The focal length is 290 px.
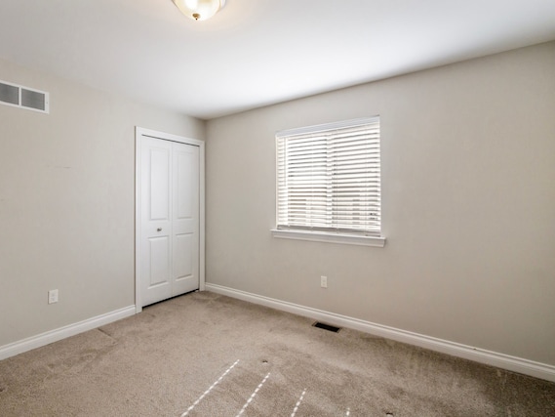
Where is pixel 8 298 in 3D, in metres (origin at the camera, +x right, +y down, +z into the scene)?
(-2.27, 0.76, 2.39)

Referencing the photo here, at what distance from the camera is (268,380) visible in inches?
82.2

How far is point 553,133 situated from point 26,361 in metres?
4.41

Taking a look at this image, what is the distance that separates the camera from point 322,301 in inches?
124

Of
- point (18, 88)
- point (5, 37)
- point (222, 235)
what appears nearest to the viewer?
point (5, 37)

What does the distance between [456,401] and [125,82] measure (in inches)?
149

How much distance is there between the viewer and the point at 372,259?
2.82 metres

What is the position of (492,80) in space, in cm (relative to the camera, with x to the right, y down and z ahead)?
(168, -100, 227)

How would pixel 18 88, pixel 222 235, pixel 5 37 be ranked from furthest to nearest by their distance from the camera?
pixel 222 235 → pixel 18 88 → pixel 5 37

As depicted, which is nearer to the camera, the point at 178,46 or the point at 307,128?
the point at 178,46

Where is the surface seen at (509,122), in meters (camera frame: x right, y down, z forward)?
(1.77, -0.65, 2.21)

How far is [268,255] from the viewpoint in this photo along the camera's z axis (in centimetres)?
354

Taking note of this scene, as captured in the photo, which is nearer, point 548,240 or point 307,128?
point 548,240

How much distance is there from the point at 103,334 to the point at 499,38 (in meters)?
4.15

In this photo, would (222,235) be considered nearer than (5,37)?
No

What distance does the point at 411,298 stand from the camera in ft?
8.62

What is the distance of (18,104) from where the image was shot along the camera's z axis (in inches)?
95.9

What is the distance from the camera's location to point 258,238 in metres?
3.62

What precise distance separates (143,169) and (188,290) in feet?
5.77

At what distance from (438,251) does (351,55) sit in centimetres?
180

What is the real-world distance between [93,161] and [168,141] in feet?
3.20

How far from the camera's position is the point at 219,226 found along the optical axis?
401cm

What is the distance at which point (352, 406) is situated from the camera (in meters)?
1.84
